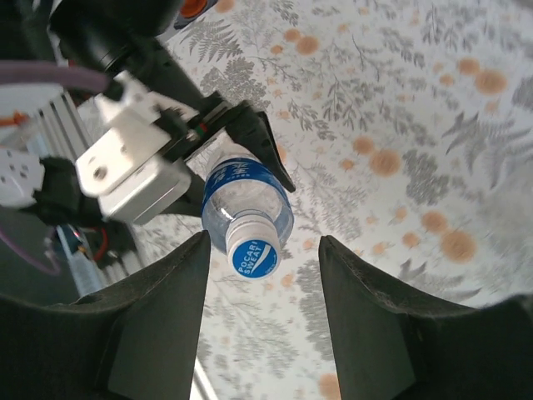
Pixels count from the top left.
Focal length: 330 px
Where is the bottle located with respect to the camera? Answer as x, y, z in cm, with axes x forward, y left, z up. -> (19.9, 1.3, -0.9)
